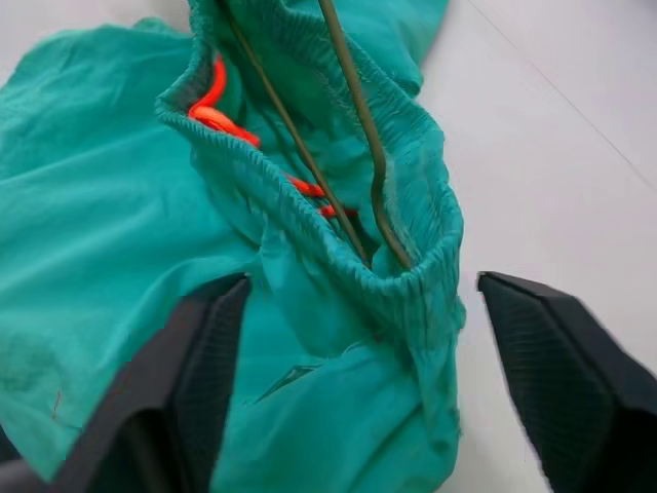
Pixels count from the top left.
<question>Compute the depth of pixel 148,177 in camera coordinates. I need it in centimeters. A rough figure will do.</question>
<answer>20</answer>
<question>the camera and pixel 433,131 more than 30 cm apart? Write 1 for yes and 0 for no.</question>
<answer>0</answer>
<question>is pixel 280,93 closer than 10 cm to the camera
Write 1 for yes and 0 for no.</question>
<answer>0</answer>
